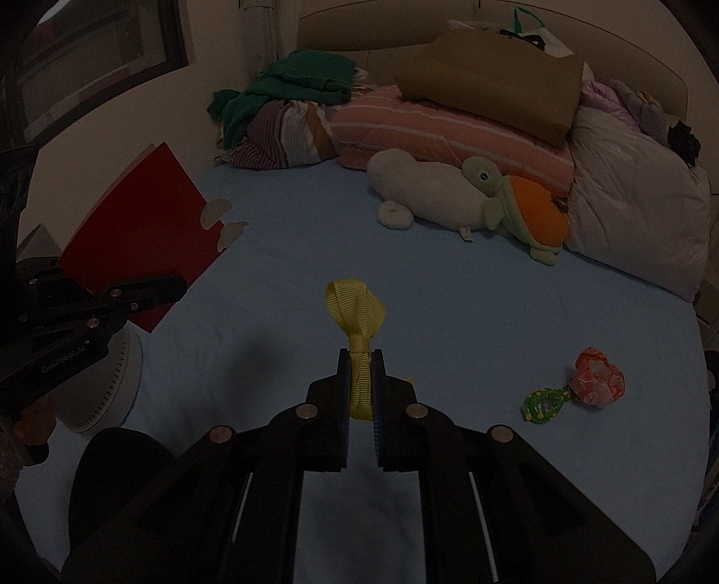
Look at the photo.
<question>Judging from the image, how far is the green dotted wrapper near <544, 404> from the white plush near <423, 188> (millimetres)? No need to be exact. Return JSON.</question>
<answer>{"answer_mm": 415}</answer>
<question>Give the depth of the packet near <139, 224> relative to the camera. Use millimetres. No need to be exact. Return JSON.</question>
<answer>{"answer_mm": 115}</answer>
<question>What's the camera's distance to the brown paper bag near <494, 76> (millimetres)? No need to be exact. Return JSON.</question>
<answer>{"answer_mm": 411}</answer>
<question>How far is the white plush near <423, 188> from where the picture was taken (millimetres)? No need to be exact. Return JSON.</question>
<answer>{"answer_mm": 488}</answer>
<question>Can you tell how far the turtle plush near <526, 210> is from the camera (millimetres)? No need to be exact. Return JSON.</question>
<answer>{"answer_mm": 420}</answer>
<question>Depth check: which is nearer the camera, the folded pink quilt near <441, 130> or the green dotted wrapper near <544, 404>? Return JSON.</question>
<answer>{"answer": "green dotted wrapper"}</answer>
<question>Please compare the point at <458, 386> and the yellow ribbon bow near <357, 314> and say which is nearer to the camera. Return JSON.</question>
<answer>{"answer": "yellow ribbon bow near <357, 314>"}</answer>
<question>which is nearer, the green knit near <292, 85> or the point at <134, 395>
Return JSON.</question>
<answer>{"answer": "point at <134, 395>"}</answer>
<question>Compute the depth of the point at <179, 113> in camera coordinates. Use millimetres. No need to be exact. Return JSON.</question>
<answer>{"answer_mm": 739}</answer>
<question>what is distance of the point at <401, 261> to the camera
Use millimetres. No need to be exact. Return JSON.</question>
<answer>{"answer_mm": 463}</answer>
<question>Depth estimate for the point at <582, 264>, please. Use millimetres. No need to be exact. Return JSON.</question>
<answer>{"answer_mm": 429}</answer>
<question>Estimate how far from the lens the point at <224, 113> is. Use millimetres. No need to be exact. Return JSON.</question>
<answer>{"answer_mm": 738}</answer>
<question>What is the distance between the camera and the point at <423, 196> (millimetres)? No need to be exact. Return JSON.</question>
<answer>{"answer_mm": 488}</answer>
